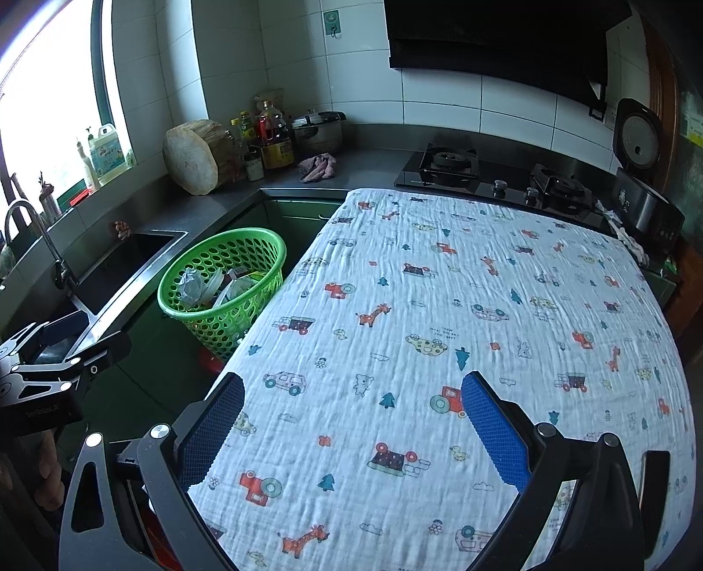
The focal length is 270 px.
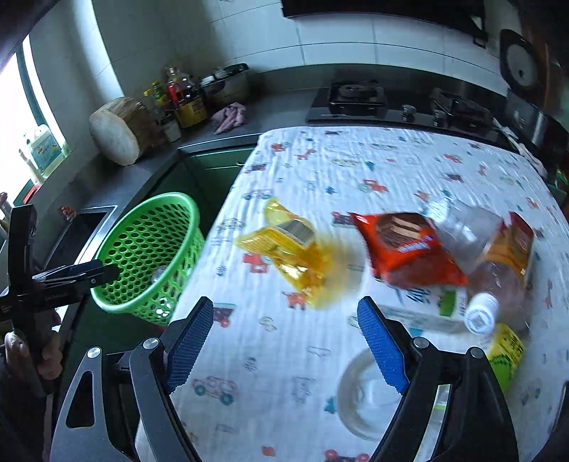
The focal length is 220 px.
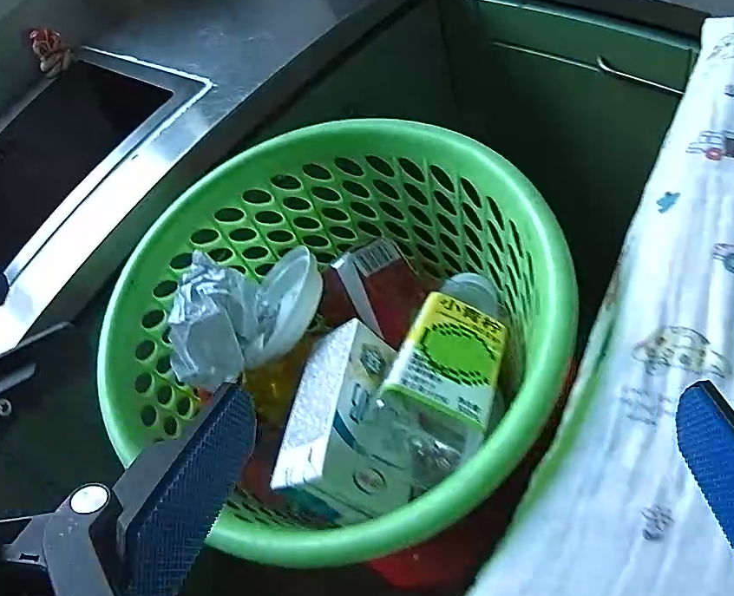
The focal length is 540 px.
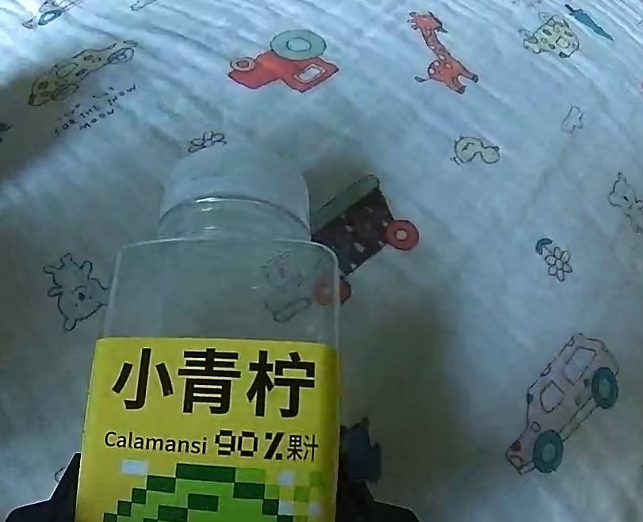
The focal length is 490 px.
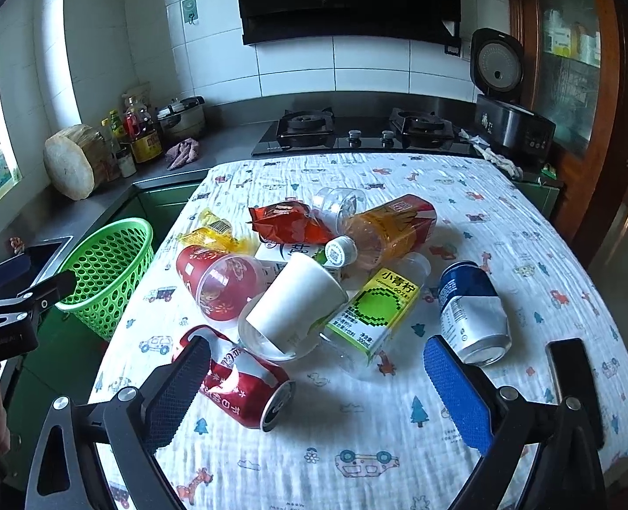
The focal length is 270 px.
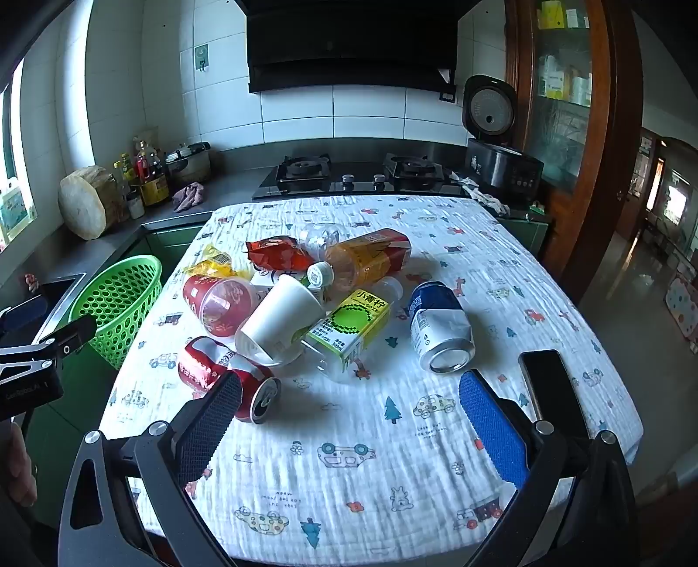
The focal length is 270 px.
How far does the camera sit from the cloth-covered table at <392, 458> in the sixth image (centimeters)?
22.5cm
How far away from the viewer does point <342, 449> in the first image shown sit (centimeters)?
23.7cm
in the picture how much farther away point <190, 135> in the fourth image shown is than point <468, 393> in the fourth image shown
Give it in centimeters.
3.2cm
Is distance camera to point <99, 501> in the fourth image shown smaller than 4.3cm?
no
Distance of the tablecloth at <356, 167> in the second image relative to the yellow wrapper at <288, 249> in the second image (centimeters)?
22.6cm
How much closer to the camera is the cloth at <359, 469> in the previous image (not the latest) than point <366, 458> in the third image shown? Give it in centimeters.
9.0cm
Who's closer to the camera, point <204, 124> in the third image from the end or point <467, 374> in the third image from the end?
point <467, 374> in the third image from the end
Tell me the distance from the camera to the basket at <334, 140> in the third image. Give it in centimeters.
34.1cm
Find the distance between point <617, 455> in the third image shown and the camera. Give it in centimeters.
19.9cm
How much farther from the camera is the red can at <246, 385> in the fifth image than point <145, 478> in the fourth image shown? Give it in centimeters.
11.0cm
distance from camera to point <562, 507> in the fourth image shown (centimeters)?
12.3cm
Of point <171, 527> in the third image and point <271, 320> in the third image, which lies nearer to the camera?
point <171, 527> in the third image
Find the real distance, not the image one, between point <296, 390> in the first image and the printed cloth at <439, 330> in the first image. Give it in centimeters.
18.9cm
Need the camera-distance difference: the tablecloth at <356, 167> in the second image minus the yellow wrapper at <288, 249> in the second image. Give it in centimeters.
13.4cm
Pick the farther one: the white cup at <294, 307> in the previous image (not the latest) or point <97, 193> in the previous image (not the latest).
point <97, 193> in the previous image (not the latest)
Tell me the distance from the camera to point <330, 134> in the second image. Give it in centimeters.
44.7cm
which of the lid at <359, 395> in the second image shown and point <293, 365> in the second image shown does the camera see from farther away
point <293, 365> in the second image shown
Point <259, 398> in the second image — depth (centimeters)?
16.9cm
